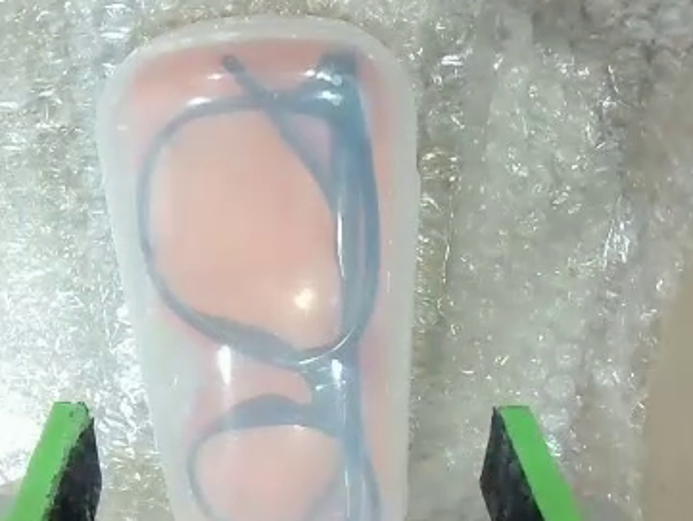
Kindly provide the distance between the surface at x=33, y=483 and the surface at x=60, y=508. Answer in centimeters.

0.7cm or so.

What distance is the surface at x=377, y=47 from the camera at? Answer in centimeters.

It's roughly 13.4cm from the lens.

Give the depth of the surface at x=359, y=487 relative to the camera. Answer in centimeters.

About 18.1cm from the camera.

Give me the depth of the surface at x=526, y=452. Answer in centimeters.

I'd say 11.9cm.

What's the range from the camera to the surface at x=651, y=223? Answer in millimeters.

The surface at x=651, y=223 sits about 151mm away.

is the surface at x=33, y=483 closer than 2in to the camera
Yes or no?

No

